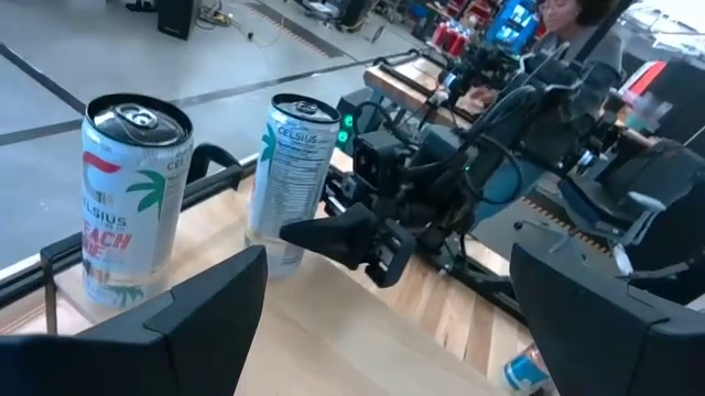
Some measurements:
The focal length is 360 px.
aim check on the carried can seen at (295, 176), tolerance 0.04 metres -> no
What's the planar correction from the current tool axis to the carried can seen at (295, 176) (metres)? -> left 0.057 metres, down 0.022 metres
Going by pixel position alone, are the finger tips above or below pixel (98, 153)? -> below
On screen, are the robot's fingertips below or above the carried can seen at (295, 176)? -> below
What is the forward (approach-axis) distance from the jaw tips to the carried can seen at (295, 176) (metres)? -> approximately 0.173 metres
